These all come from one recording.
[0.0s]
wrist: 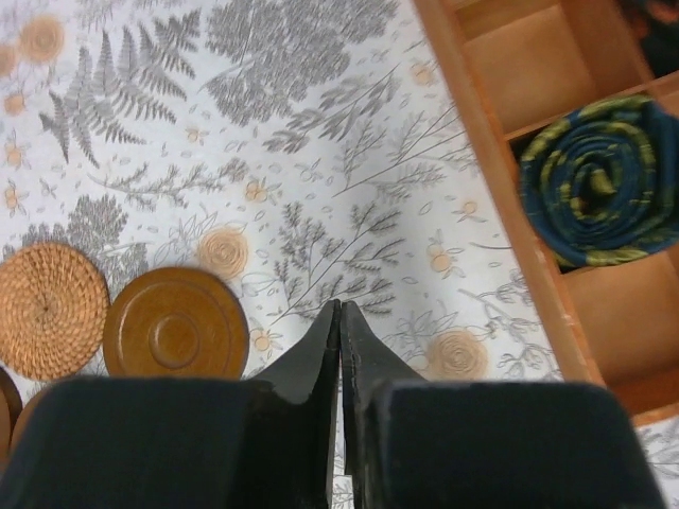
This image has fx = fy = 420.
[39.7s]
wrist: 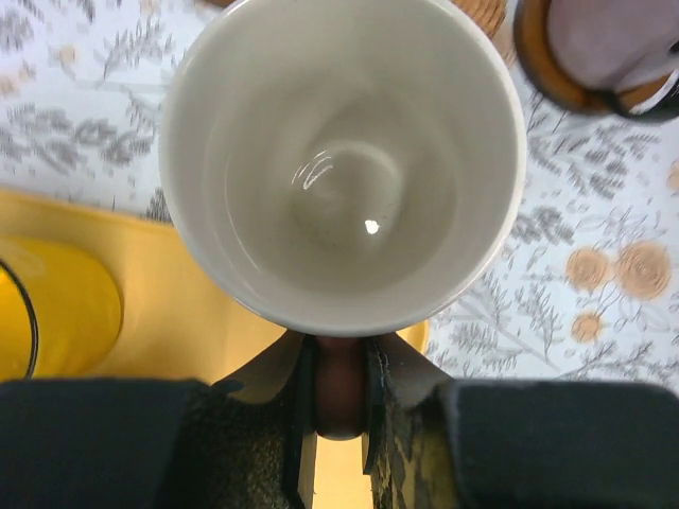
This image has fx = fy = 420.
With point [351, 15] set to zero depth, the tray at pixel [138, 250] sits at 15 cm.
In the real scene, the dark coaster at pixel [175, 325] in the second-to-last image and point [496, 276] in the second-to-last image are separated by 23 cm, point to point.
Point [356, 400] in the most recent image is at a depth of 11 cm.
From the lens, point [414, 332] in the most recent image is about 26 cm away.
